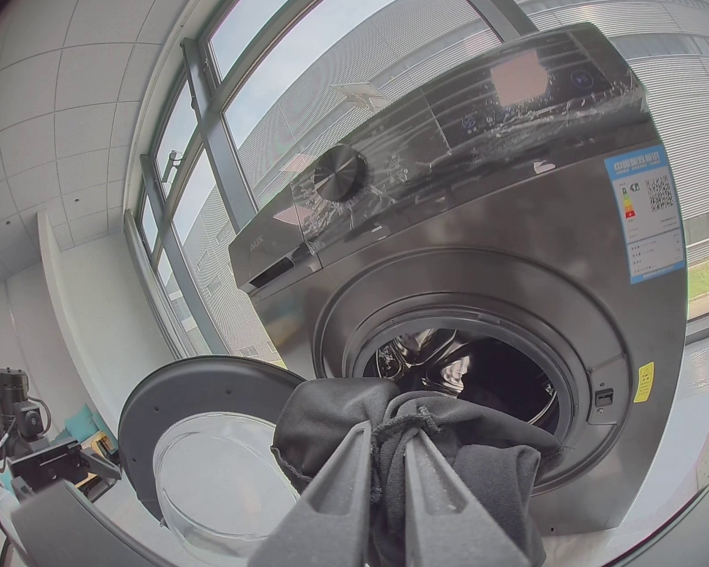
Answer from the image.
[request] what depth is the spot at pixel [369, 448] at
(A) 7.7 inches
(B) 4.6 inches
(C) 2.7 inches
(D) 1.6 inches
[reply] (C) 2.7 inches
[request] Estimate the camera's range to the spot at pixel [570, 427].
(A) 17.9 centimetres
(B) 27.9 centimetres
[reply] (A) 17.9 centimetres
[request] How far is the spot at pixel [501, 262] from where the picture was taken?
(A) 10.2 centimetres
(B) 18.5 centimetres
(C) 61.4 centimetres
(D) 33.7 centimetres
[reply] (B) 18.5 centimetres
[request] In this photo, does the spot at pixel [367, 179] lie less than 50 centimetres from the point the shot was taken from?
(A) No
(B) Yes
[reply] (B) Yes
